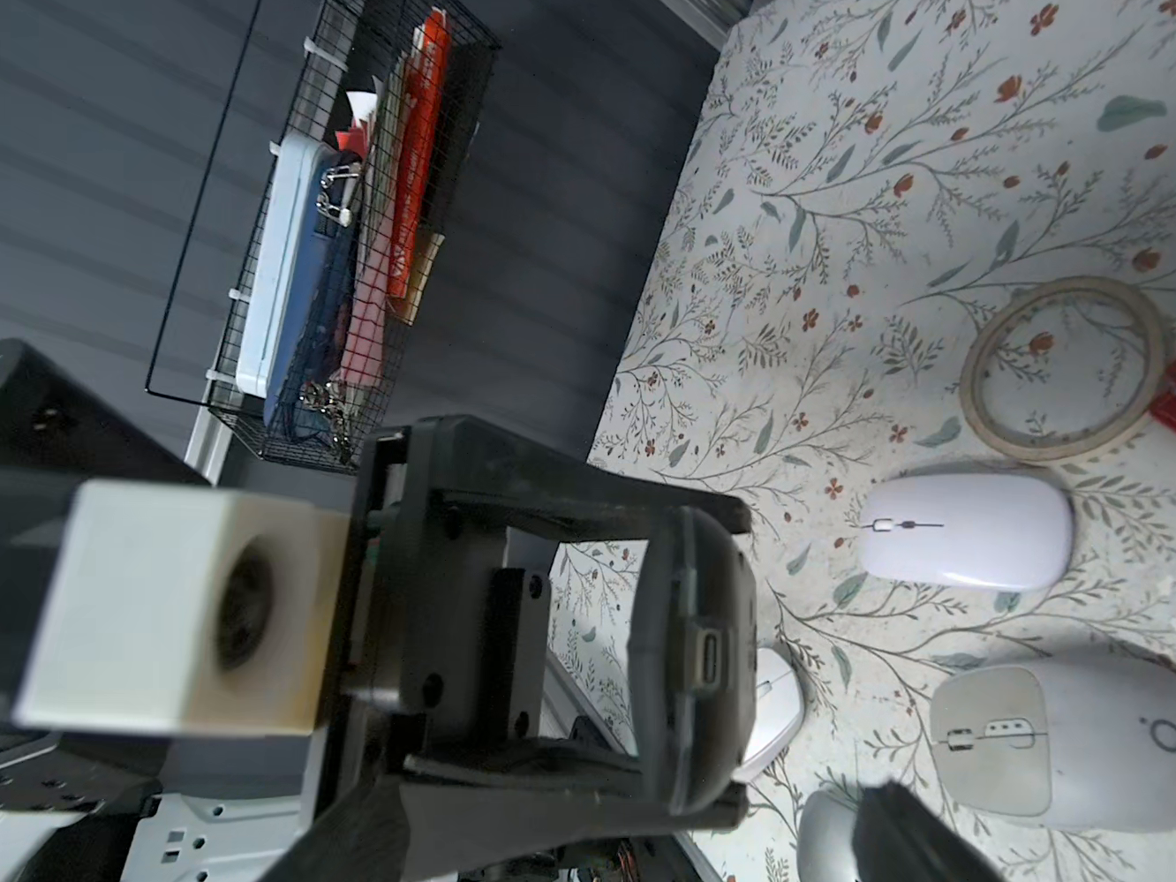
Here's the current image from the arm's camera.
The range from the camera to the pale lilac mouse is 30 cm.
The pale lilac mouse is approximately 5 cm in width.
